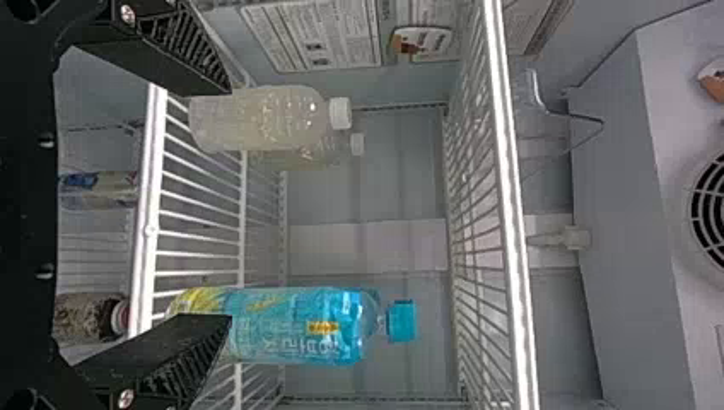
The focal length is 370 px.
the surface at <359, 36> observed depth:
430 mm
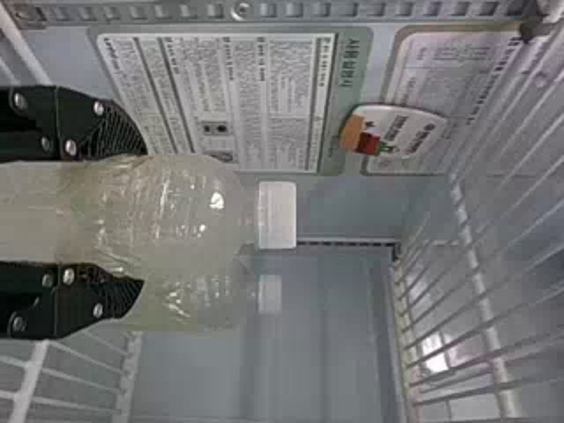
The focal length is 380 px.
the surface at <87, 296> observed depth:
143 mm
